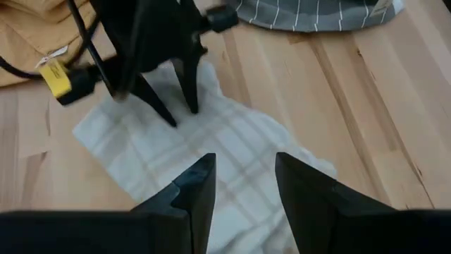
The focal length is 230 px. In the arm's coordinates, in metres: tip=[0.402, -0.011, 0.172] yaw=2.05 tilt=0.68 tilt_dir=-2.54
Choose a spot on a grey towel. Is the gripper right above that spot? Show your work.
Grey towel: at (292, 15)
Going straight down, the gripper lands at: (246, 186)
Offset right in the picture ~ 0.071 m
Offset up in the picture ~ 0.239 m
Picture right, in the arm's axes = (cos(yaw), sin(yaw)) = (cos(2.05), sin(2.05)) = (-0.461, 0.887)
Picture up, in the arm's axes = (-sin(yaw), cos(yaw)) = (-0.887, -0.461)
Move = offset right * picture right + offset up * picture up = 0.071 * (-0.461, 0.887) + 0.239 * (-0.887, -0.461) = (-0.245, -0.047) m
Target = tip + move = (0.402, -0.011) + (-0.245, -0.047) = (0.157, -0.058) m
Length of the move = sqrt((-0.245)**2 + (-0.047)**2) = 0.249 m
Lined up (within 0.02 m)? 0.249 >= 0.02, so no
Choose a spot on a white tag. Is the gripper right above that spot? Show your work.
White tag: at (61, 51)
Going straight down, the gripper lands at: (246, 186)
Offset right in the picture ~ -0.258 m
Offset up in the picture ~ 0.182 m
Picture right, in the arm's axes = (cos(yaw), sin(yaw)) = (cos(2.05), sin(2.05)) = (-0.461, 0.887)
Picture up, in the arm's axes = (-sin(yaw), cos(yaw)) = (-0.887, -0.461)
Move = offset right * picture right + offset up * picture up = -0.258 * (-0.461, 0.887) + 0.182 * (-0.887, -0.461) = (-0.042, -0.313) m
Target = tip + move = (0.402, -0.011) + (-0.042, -0.313) = (0.360, -0.324) m
Length of the move = sqrt((-0.042)**2 + (-0.313)**2) = 0.316 m
Lined up (within 0.02 m)? 0.316 >= 0.02, so no
